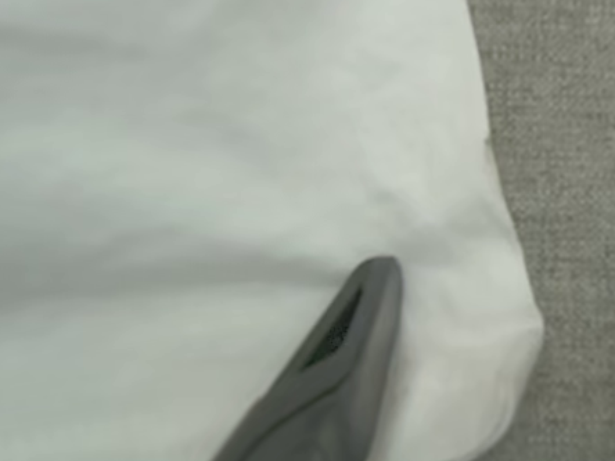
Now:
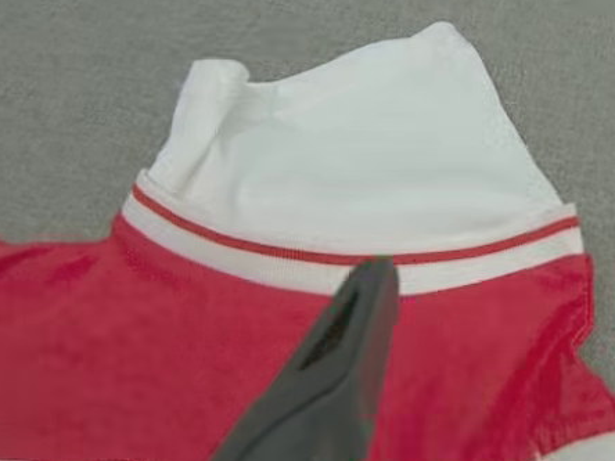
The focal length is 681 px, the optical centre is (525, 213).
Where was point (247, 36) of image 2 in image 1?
out of view
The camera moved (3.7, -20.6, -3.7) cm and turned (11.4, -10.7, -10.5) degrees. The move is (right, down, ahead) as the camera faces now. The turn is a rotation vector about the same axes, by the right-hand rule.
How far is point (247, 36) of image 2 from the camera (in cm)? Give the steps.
In image 1: out of view, so can't triangulate
Depth by eye ~ 29.9 cm
